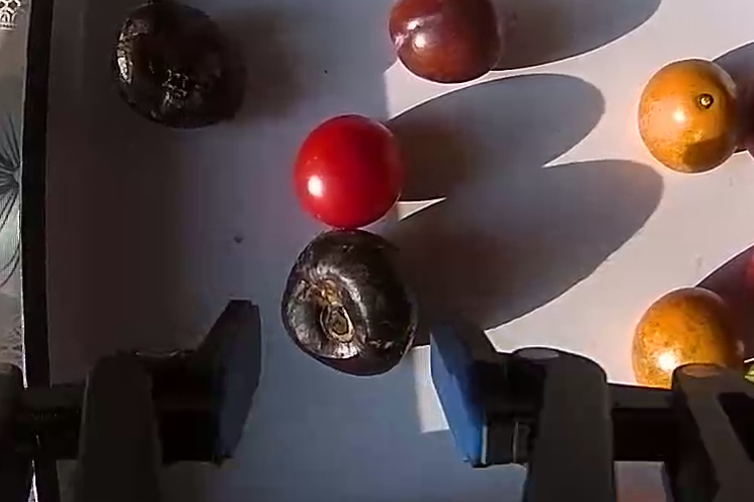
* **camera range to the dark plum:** 0.23 m.
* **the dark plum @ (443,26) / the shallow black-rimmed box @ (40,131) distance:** 0.13 m.
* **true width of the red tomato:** 0.03 m.
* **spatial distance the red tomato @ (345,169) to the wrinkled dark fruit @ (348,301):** 0.04 m.
